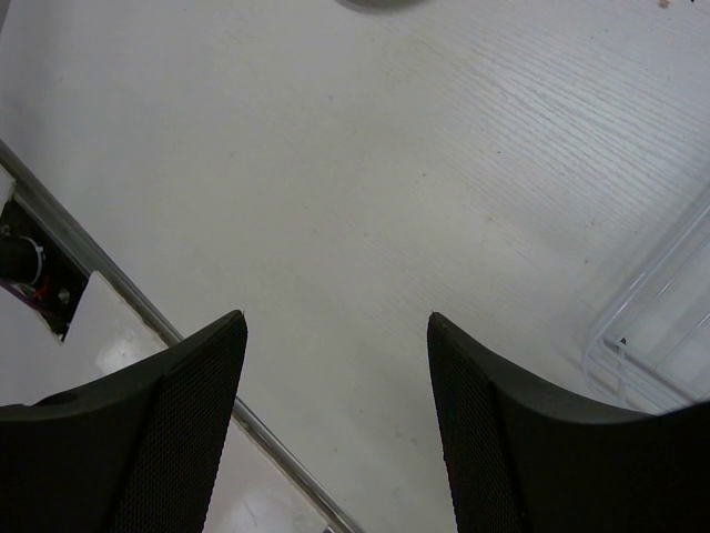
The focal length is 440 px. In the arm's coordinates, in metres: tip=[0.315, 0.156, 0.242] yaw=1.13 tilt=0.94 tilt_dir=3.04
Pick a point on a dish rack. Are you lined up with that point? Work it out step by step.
Dish rack: pixel (647, 354)
Spot straight below the gripper: (464, 288)
Gap right in the picture ≈ 0.130 m
Gap up in the picture ≈ -0.044 m
Picture right, in the arm's axes = (cos(yaw), sin(yaw)) = (cos(1.13), sin(1.13)) = (0.427, 0.904)
Picture up, in the arm's axes = (-sin(yaw), cos(yaw)) = (-0.904, 0.427)
Move = gap right · picture right + gap up · picture up = 0.130 · (0.427, 0.904) + (-0.044) · (-0.904, 0.427) = (0.095, 0.099) m
Goal = tip + move = (0.315, 0.156) + (0.095, 0.099) = (0.410, 0.255) m
Length of the move = √(0.095² + 0.099²) = 0.137 m
Lined up (within 0.02 m)? 0.137 ≥ 0.02, so no
